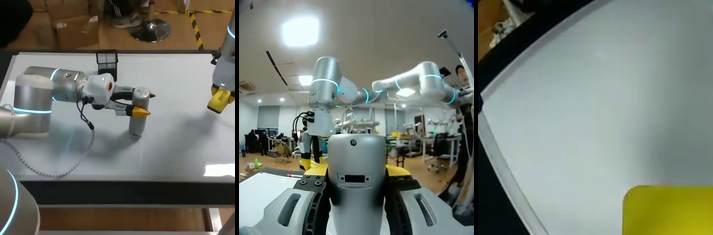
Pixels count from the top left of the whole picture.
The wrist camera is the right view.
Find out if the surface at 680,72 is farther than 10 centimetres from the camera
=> Yes.
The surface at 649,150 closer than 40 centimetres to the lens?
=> Yes.
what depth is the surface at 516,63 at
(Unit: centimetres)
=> About 26.9 centimetres.
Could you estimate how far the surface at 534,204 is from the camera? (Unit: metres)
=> About 0.220 metres.
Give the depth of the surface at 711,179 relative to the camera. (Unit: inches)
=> About 7.0 inches.
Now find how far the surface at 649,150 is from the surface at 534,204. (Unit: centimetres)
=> About 11.9 centimetres.
